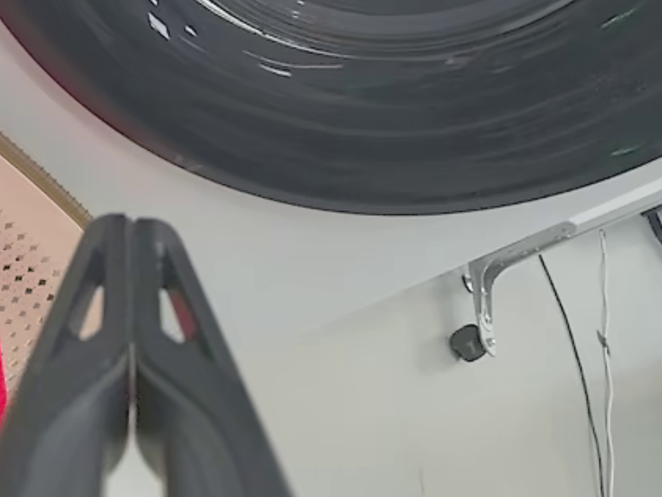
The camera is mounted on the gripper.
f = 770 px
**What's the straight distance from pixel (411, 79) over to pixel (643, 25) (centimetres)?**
11 cm

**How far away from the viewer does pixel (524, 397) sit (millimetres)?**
1474 mm

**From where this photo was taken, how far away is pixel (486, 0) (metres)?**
0.43 m

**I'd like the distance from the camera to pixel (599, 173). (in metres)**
0.43 m

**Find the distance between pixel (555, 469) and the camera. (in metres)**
1.44 m

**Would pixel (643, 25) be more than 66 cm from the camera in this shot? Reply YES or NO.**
NO

